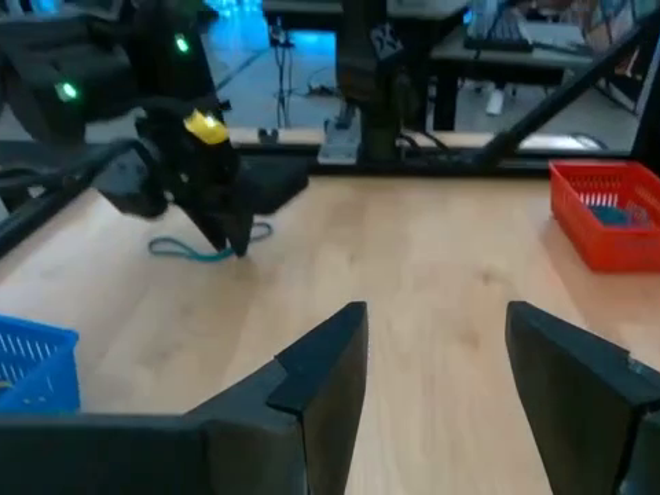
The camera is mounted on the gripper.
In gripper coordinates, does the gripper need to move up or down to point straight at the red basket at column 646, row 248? down
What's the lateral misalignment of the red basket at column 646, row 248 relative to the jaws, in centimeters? right 21.7
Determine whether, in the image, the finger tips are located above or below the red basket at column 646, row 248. below
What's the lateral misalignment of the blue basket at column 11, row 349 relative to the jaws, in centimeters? left 25.6
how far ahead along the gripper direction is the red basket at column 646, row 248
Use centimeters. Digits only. 28.9
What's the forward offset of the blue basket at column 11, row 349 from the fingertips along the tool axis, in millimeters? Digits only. 144
